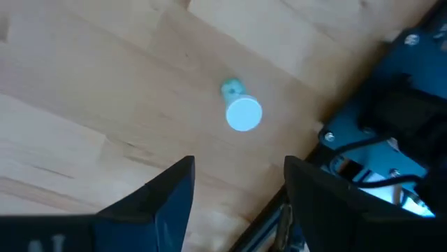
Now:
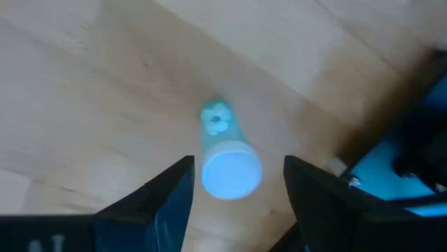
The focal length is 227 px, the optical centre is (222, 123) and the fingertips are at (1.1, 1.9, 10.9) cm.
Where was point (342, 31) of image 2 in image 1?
[317, 31]
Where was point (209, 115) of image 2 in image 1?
[227, 88]
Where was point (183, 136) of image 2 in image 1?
[209, 103]
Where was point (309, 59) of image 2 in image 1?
[295, 49]
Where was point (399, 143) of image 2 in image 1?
[360, 106]
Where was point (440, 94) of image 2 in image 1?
[383, 70]
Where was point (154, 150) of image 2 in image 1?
[189, 113]
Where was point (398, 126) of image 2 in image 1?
[358, 93]
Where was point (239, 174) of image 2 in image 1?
[250, 112]
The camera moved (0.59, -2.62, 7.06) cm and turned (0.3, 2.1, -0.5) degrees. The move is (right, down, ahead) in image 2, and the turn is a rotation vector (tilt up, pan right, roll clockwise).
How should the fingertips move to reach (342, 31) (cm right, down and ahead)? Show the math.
In image 1: (317, 31)
Lens distortion: small
Corrected for the turn = (317, 31) rotated by (-0.3, -2.1, 0.5) degrees = (308, 34)
Parallax in x = 308 - 342 = -34 px
Pixels from centre = 308 - 222 = 86 px
Depth = (focal length * move right - pixels from centre * move ahead) / parallax = (227 * 0.59 - 86 * 7.06) / (-34) = (133.93 - 607.16) / (-34) = -473.23 / (-34) = 13.9 cm
Right of the camera = (x - centre x) * depth / focal length = (342 - 222) * 13.9 / 227 = 7.3 cm
Down from the camera = (y - centre y) * depth / focal length = (31 - 123) * 13.9 / 227 = -5.6 cm
Offset = (right, down, depth) - fingertips = (7.3, -5.6, 13.9) - (1.1, 1.9, 10.9) = (6.2, -7.5, 3.0) cm
If I closed now, would that point be between the fingertips? no
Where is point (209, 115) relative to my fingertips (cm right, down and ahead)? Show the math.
In image 1: (227, 88)
Lens distortion: small
Corrected for the turn = (227, 88) rotated by (-0.3, -2.1, 0.5) degrees = (219, 89)
Parallax in y = 89 - 115 = -26 px
Pixels from centre = 89 - 123 = -34 px
Depth = (focal length * move down - pixels from centre * move ahead) / parallax = (227 * (-2.62) - (-34) * 7.06) / (-26) = (-594.74 - (-240.04)) / (-26) = -354.7 / (-26) = 13.6 cm
Right of the camera = (x - centre x) * depth / focal length = (209 - 222) * 13.6 / 227 = -0.8 cm
Down from the camera = (y - centre y) * depth / focal length = (115 - 123) * 13.6 / 227 = -0.5 cm
Offset = (right, down, depth) - fingertips = (-0.8, -0.5, 13.6) - (1.1, 1.9, 10.9) = (-1.9, -2.4, 2.7) cm
If I closed now, would that point be between the fingertips? no
